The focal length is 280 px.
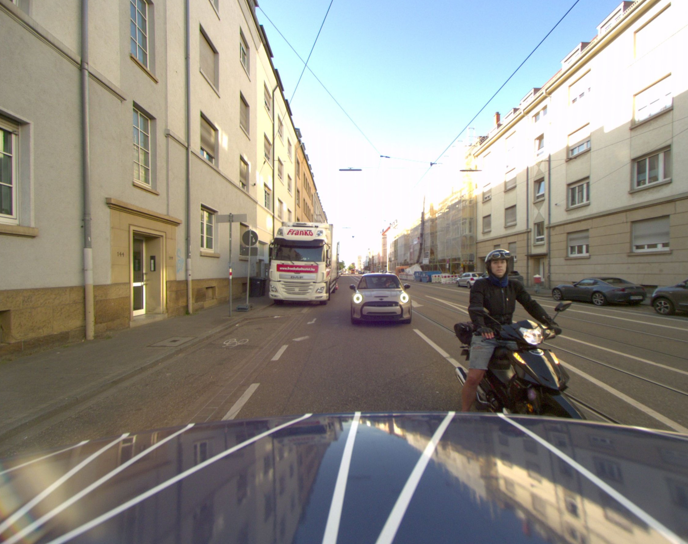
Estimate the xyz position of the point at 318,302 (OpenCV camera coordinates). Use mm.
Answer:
(-1013, 1276, 11623)

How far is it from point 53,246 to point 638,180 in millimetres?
22362

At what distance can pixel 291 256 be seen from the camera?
1186 centimetres

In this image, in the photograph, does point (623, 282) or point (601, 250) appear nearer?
point (623, 282)

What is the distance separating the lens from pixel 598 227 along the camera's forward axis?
15.4 meters

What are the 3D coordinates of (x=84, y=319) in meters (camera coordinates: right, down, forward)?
(-5.05, 0.93, 5.71)

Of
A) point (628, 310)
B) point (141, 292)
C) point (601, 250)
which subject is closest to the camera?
point (141, 292)

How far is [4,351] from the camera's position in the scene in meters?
4.57

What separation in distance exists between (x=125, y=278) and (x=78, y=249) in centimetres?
130

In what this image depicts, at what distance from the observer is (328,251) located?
1214 centimetres

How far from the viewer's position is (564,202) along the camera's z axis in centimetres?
1795

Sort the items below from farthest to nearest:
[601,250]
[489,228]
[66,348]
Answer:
[489,228]
[601,250]
[66,348]

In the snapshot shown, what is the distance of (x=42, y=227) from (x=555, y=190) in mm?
24786

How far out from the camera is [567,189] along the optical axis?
17.7 m

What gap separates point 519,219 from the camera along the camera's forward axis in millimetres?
22805

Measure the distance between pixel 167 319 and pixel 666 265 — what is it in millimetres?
20374

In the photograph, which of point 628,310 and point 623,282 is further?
point 623,282

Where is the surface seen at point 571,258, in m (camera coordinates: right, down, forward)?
(14.92, -0.89, 17.40)

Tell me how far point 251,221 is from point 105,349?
10687mm

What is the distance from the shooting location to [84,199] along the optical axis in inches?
227

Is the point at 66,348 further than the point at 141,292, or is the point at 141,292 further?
the point at 141,292

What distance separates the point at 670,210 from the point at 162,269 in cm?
2050

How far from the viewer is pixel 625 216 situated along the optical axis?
13882mm
